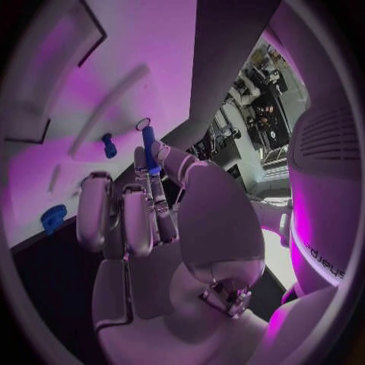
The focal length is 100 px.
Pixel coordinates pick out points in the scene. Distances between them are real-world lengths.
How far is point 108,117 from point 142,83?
41 millimetres

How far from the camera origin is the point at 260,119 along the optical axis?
1.836 m

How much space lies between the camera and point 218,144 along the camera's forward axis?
1.479 metres

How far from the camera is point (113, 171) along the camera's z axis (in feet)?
0.617

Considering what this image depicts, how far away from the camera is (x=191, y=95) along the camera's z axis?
0.479 ft

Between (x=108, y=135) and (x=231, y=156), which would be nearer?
(x=108, y=135)

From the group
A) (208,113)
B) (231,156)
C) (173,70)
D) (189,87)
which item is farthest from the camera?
(231,156)

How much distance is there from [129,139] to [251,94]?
2.625 m

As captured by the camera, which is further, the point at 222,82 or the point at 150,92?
the point at 222,82

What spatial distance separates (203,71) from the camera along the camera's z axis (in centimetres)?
10.5

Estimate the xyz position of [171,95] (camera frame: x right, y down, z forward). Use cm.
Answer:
(-1.1, -9.2, 11.5)

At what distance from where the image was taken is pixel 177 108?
0.153 meters

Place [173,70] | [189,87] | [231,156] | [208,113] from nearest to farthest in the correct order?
[173,70]
[189,87]
[208,113]
[231,156]

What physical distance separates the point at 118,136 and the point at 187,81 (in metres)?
0.106

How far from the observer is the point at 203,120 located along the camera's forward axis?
303 mm

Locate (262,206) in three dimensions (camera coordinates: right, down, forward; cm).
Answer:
(34.5, 8.1, 33.9)

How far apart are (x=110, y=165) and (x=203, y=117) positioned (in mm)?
265

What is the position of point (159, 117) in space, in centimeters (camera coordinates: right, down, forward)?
(-3.1, -7.9, 14.1)

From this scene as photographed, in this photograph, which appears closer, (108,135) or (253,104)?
(108,135)

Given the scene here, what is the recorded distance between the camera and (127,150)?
15.9cm

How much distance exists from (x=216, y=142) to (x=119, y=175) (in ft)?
5.004

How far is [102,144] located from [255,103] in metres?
2.870

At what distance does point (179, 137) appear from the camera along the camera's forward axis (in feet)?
0.998
